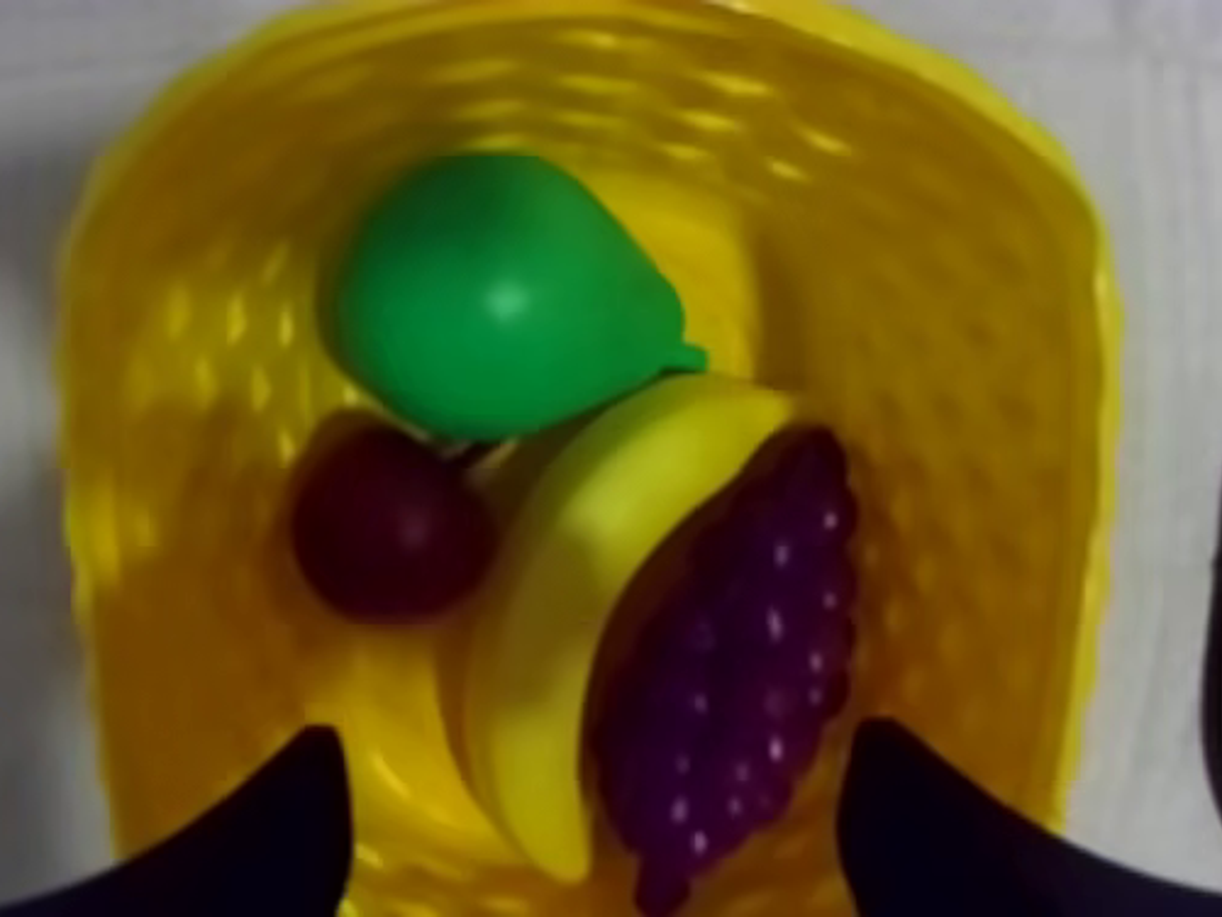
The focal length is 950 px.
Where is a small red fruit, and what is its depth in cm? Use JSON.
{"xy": [389, 523], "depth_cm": 21.7}
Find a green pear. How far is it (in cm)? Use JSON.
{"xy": [489, 293], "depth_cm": 19.5}
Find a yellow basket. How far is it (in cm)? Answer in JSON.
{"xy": [993, 230], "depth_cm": 16.9}
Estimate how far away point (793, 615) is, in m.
0.212
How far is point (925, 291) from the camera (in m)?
0.194
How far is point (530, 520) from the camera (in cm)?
22.5
